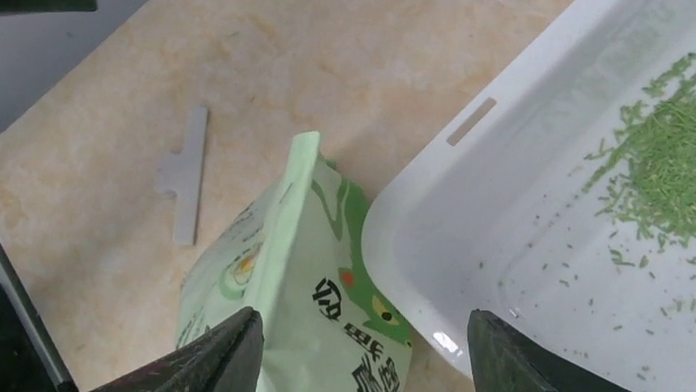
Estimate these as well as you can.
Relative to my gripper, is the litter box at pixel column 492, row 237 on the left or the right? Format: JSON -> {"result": "right"}
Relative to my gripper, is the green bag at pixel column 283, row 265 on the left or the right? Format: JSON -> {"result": "left"}
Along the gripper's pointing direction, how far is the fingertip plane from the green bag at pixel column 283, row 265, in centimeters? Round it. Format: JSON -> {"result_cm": 6}
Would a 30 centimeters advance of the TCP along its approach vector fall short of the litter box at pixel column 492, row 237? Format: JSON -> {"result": false}
